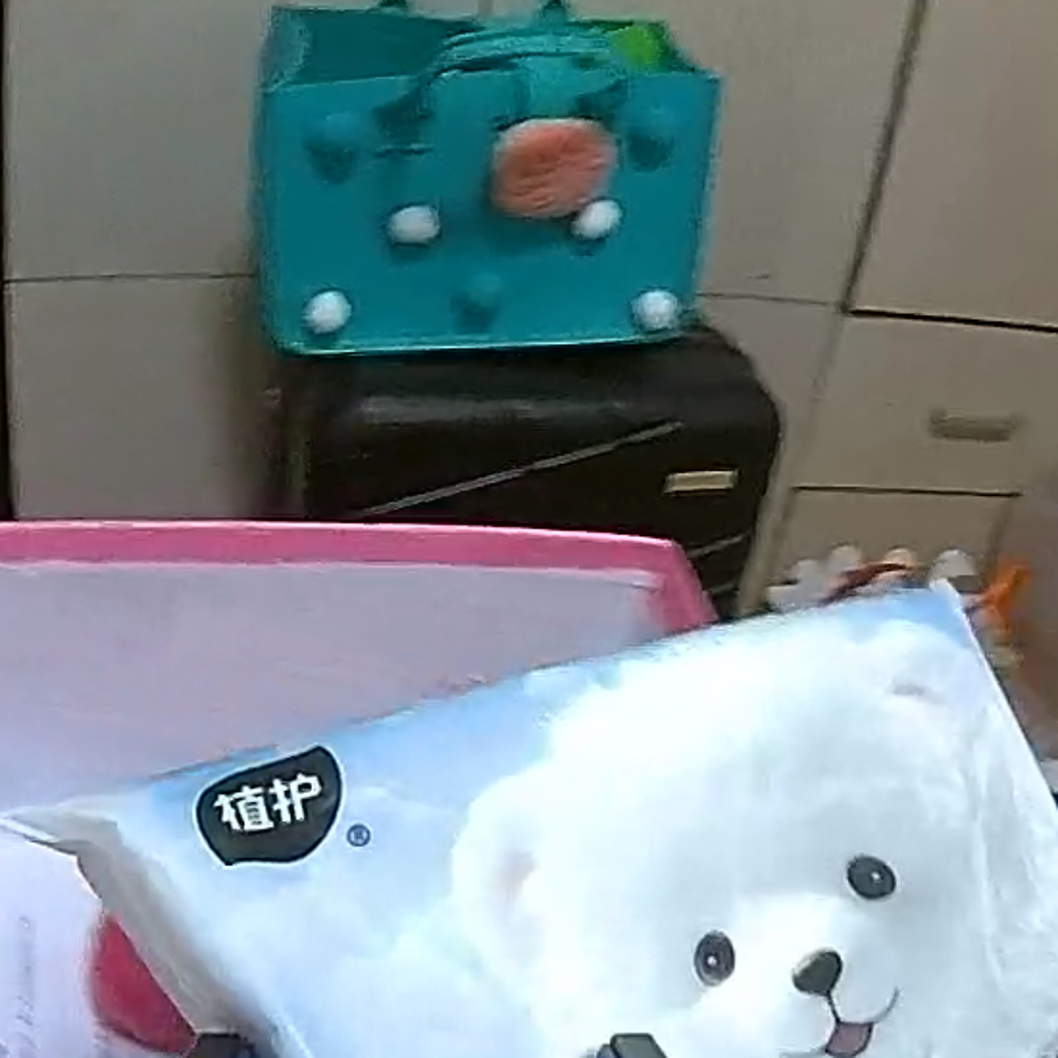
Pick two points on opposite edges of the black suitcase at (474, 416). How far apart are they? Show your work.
Physical size ≈ 36.5 cm
Endpoints: (279, 373), (770, 482)
Size in pixels = sqrt((770 - 279)^2 + (482 - 373)^2) = 503 px
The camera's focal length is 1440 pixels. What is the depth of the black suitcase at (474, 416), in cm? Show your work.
Distance = focal length * physical size / size in pixels = 1440 * 36.5 / 503 = 104.5 cm
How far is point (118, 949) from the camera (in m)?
0.350
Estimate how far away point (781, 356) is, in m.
1.221
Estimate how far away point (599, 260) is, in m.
0.937
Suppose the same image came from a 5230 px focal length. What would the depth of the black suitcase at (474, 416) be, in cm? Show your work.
Distance = focal length * physical size / size in pixels = 5230 * 36.5 / 503 = 379.5 cm
